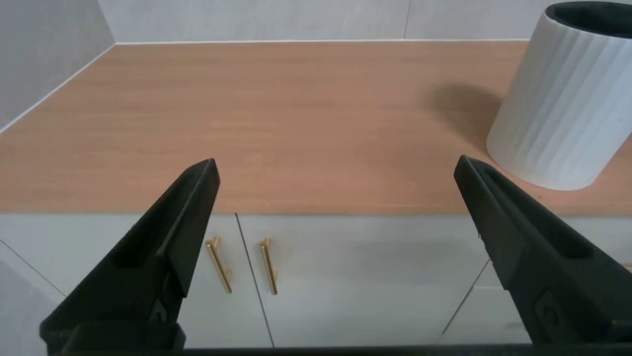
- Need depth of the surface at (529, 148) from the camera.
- 0.396 m
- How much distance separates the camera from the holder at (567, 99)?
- 0.343 m
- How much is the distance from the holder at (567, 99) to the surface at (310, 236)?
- 0.342 m
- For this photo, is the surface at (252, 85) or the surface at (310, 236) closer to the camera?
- the surface at (310, 236)
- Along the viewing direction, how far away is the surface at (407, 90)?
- 0.622 m
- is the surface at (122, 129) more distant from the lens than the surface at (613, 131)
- yes
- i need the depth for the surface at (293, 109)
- 0.570 m
